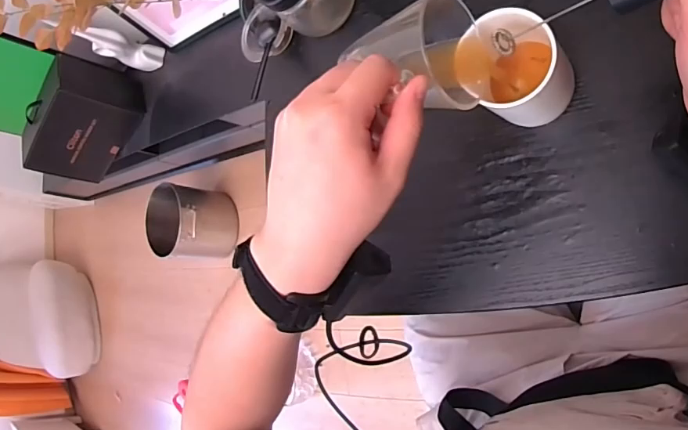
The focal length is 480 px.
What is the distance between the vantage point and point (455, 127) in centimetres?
43.6

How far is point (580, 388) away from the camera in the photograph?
0.412m

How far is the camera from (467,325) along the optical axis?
0.565 meters

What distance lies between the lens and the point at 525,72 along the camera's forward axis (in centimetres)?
38.0

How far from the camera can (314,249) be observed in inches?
11.19

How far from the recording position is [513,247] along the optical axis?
0.397 metres

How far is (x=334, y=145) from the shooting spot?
261 millimetres

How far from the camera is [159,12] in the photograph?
1482 millimetres
